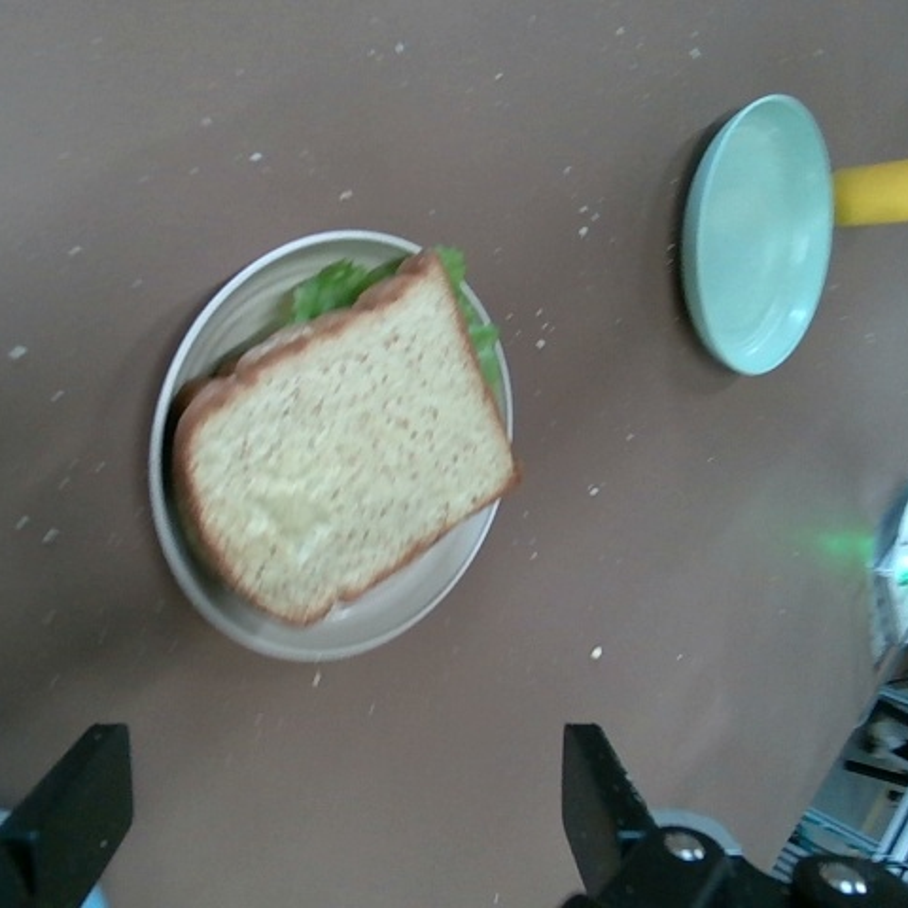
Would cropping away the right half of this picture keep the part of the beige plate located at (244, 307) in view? Yes.
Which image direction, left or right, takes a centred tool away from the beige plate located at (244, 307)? Right.
